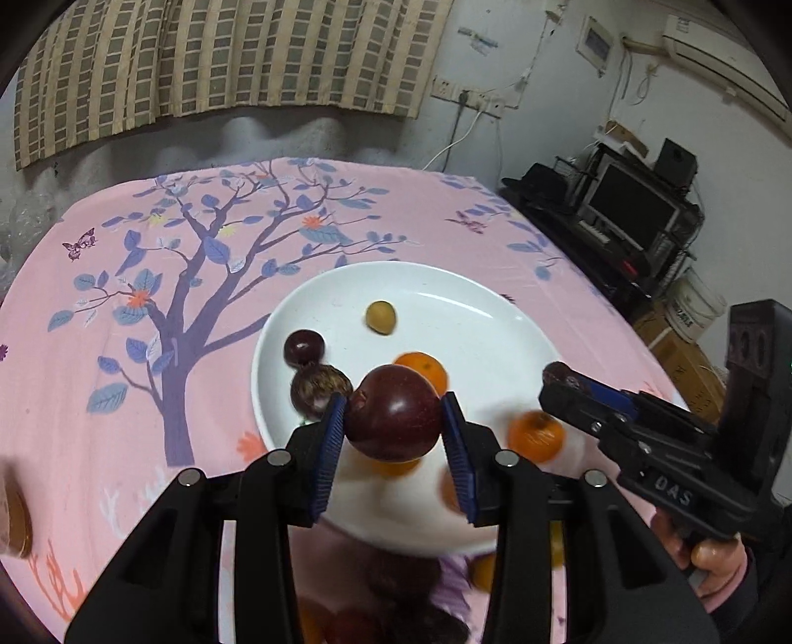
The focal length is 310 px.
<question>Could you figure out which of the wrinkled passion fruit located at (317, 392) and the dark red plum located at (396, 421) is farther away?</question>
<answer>wrinkled passion fruit</answer>
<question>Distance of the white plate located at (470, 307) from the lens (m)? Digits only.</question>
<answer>0.301</answer>
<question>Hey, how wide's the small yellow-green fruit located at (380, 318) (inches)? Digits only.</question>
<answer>1.1</answer>
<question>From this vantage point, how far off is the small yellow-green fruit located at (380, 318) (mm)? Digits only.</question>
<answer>252</answer>
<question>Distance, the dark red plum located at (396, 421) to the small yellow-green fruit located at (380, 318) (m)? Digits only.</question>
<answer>0.155</answer>
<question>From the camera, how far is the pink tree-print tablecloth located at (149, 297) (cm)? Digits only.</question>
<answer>22.6</answer>
